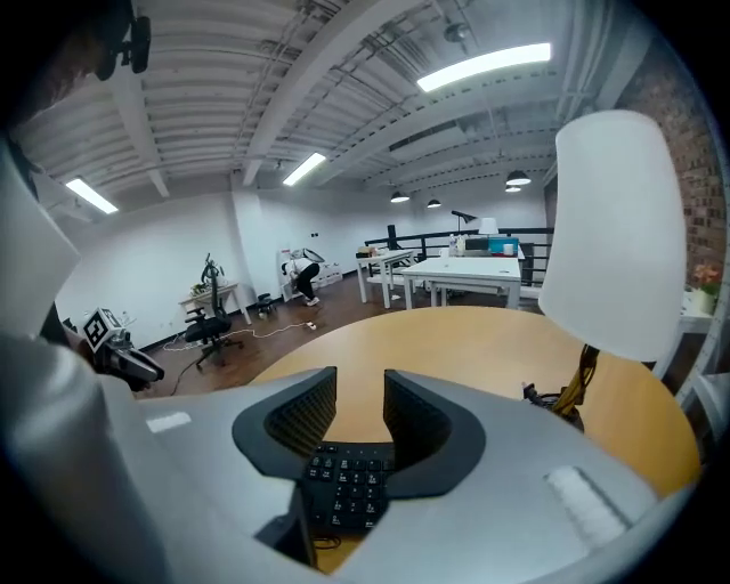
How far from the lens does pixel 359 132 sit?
8.263 feet

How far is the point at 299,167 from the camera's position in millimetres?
2432

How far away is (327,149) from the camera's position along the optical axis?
2946 mm

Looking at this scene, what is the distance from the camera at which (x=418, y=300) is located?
104.22 inches

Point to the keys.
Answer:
(348,488)

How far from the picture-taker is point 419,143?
2.48 meters

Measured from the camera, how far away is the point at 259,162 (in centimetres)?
229.4

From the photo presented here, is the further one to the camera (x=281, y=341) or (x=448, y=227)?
(x=448, y=227)

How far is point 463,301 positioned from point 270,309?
3568 millimetres

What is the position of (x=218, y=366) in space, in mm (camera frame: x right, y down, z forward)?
(-1825, 1002, 1694)

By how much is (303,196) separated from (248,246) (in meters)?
1.93

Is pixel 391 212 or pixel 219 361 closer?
pixel 219 361

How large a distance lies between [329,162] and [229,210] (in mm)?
2480

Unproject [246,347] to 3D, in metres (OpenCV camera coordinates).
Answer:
(-1.624, 0.839, 2.092)

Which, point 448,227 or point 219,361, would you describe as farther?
point 448,227

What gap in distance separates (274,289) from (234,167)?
9.265 feet

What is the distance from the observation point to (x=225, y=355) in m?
1.93

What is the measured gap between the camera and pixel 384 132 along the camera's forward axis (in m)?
2.40
